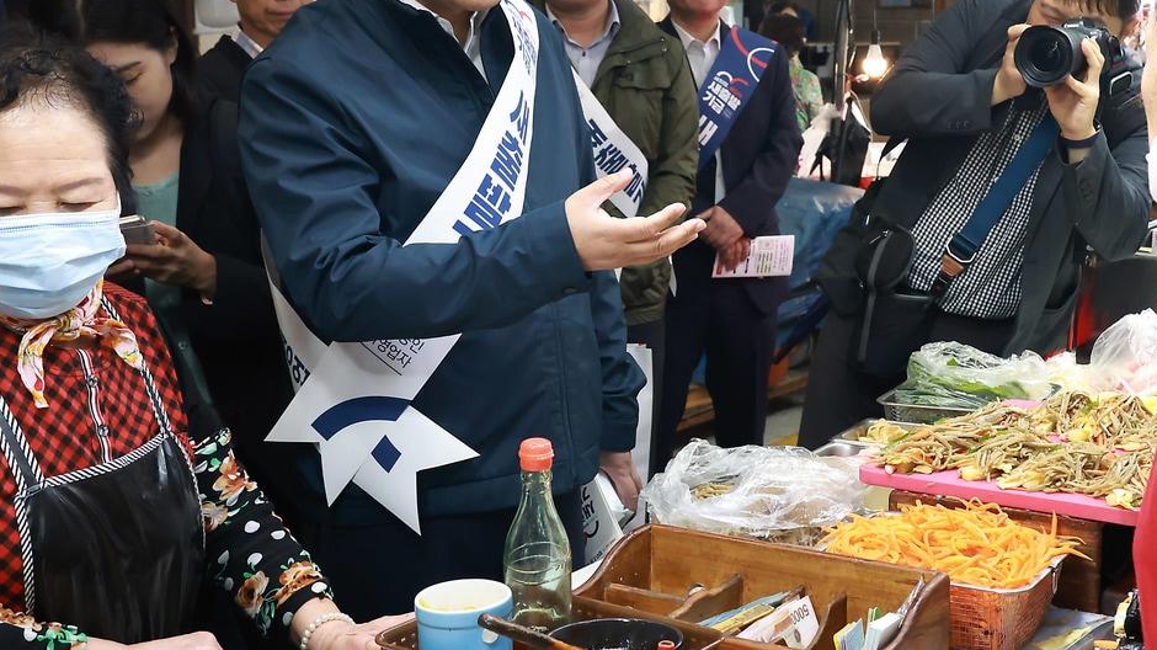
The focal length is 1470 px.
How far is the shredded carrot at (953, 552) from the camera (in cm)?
195.2
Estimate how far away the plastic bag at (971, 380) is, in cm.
265.8
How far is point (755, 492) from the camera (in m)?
2.107
